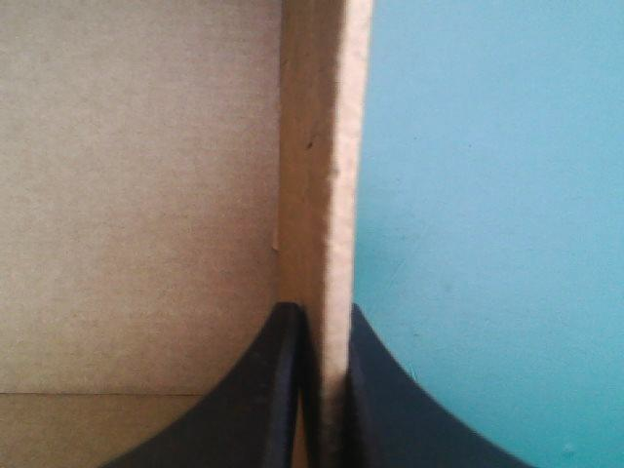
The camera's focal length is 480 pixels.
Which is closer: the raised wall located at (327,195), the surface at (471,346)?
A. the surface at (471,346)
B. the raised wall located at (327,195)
B
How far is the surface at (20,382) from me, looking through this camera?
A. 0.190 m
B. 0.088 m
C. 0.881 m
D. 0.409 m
A
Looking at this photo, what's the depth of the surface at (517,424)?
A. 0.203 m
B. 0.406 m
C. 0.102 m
A
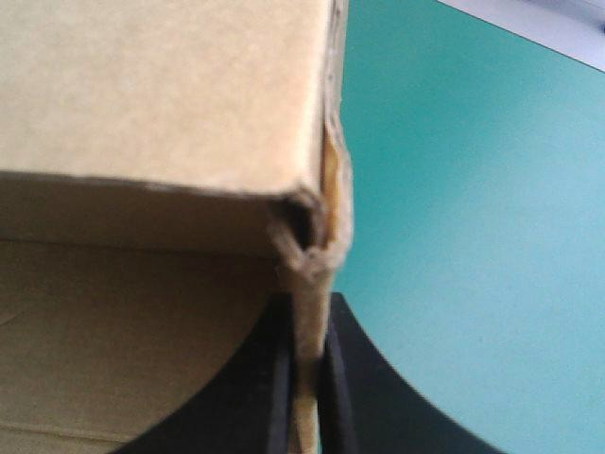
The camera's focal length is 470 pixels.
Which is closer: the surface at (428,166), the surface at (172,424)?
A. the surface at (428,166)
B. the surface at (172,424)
B
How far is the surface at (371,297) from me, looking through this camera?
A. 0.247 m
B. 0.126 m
A
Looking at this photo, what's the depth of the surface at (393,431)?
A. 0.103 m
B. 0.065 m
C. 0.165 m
B
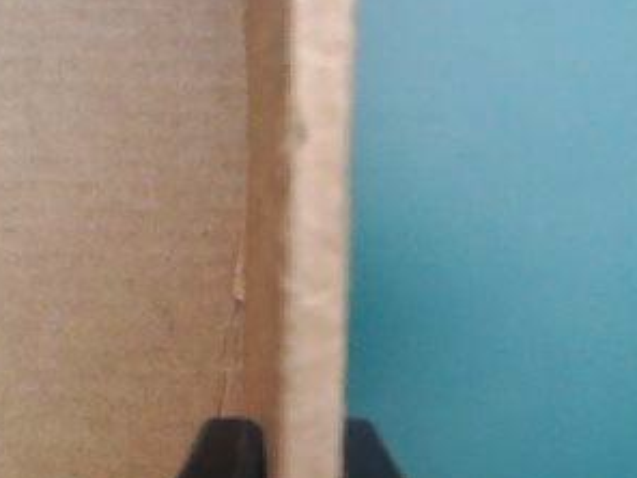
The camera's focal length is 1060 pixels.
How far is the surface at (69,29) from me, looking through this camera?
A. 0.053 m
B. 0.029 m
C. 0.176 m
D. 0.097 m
C
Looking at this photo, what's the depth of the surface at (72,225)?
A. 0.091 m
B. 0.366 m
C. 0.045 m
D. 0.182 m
D
